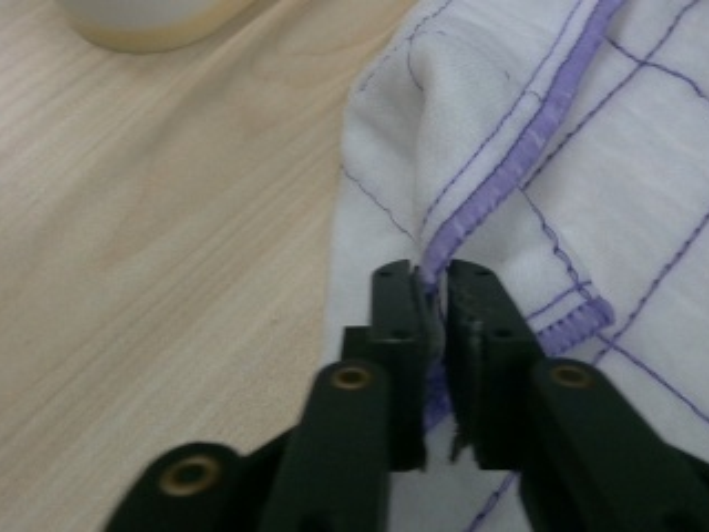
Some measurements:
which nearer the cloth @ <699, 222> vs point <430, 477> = point <430, 477>
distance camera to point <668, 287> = 0.127 metres
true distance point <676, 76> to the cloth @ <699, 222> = 0.056 metres
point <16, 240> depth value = 0.142 metres
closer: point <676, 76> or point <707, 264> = point <707, 264>
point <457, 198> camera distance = 0.111 metres
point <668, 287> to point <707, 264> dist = 0.015 metres
